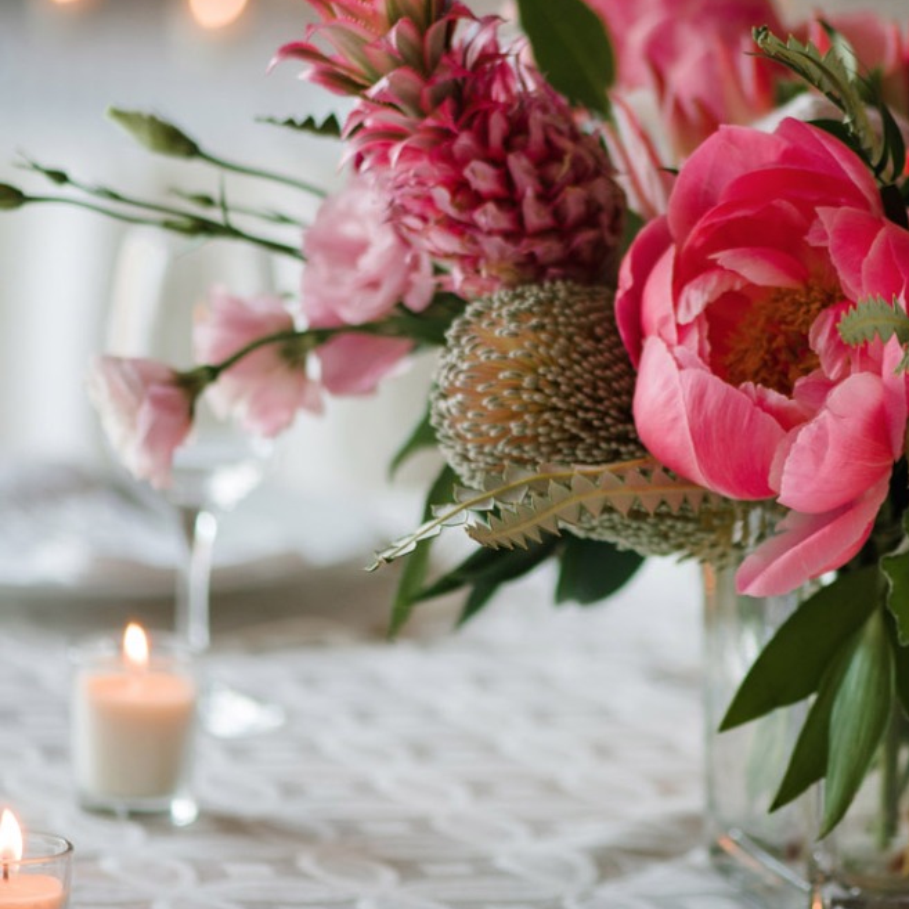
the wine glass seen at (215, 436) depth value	1.34m.
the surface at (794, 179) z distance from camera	1.03m.
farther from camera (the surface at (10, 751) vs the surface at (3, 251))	The surface at (3, 251).
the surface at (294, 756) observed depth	1.36m.
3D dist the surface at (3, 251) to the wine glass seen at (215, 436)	1.19m.
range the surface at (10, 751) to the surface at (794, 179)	0.48m.
